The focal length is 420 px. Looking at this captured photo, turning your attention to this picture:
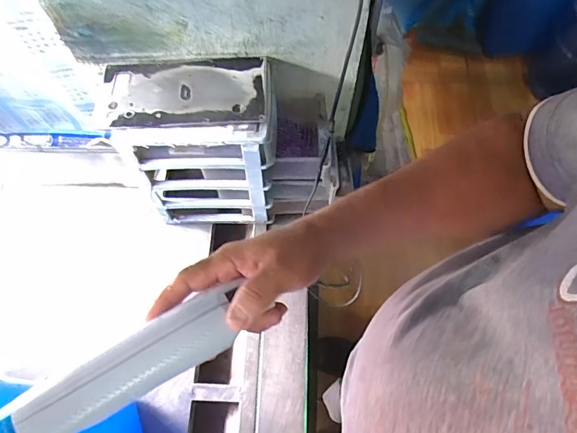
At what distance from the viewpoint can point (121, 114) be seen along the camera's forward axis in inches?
23.75

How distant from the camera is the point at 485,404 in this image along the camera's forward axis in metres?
0.266

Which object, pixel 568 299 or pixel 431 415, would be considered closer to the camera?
pixel 568 299

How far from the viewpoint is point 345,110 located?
780mm

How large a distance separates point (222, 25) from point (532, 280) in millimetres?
518

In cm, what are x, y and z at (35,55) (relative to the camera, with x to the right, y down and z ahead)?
(-42.1, -26.8, 69.8)

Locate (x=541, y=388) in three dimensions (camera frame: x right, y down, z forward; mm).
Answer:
(145, 98, 240)

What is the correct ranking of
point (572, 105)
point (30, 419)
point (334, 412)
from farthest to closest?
point (334, 412) → point (572, 105) → point (30, 419)

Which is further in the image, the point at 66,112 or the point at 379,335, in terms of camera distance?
the point at 66,112

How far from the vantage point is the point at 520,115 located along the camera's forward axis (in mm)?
361

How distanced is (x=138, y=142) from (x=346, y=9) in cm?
34.1

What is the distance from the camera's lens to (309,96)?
2.334 feet

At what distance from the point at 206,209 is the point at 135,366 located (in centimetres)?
50.6

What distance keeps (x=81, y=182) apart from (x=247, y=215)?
0.372m

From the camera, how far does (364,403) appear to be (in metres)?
0.355

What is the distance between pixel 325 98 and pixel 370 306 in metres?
0.839

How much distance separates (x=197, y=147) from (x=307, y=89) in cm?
22.5

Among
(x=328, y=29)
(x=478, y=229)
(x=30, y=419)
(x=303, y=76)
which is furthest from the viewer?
(x=303, y=76)

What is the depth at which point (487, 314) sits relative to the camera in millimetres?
303

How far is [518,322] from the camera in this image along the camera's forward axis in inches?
10.61

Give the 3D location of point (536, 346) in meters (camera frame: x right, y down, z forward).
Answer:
(0.148, 0.078, 0.251)

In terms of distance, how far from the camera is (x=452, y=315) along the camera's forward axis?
1.077ft

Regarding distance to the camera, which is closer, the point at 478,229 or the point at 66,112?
the point at 478,229
